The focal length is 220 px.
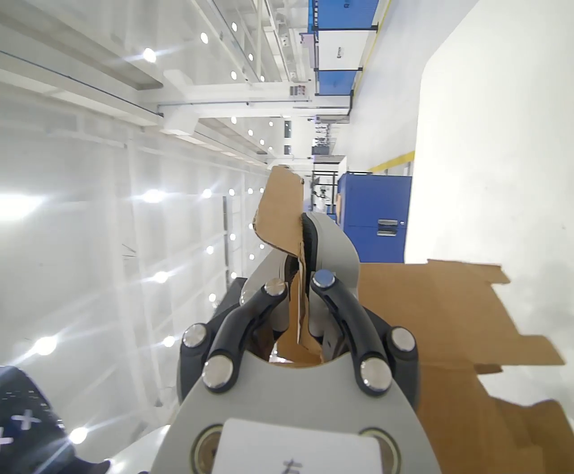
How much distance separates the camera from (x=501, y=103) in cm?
33.3

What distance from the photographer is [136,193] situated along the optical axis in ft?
12.32

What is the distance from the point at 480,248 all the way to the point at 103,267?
440.1 cm

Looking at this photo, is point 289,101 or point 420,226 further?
point 289,101

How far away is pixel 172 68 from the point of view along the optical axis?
4.04m

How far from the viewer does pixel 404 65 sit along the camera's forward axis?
249.7cm

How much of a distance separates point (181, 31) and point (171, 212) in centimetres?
375.4

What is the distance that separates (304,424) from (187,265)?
537.3 centimetres

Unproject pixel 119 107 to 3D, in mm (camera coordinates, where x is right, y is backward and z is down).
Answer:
(-2898, -3239, -1922)

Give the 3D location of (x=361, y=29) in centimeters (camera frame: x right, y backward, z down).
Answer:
(113.5, -360.0, -341.7)

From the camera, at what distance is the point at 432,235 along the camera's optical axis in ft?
1.70

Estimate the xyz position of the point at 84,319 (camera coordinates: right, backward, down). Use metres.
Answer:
(-3.121, -2.824, 1.380)

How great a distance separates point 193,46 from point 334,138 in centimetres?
415.8

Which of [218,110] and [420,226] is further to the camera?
[218,110]

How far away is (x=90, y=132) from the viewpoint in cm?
309.7

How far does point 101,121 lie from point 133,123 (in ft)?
1.83

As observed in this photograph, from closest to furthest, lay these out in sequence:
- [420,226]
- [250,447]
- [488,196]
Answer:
[250,447] → [488,196] → [420,226]

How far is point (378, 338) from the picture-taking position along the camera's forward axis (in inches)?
2.64

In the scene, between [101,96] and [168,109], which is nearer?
[101,96]

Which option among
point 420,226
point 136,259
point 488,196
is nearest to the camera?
point 488,196

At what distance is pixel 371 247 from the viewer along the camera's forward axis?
1.25 metres

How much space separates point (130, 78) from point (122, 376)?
5260 millimetres

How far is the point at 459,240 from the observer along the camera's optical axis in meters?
0.42
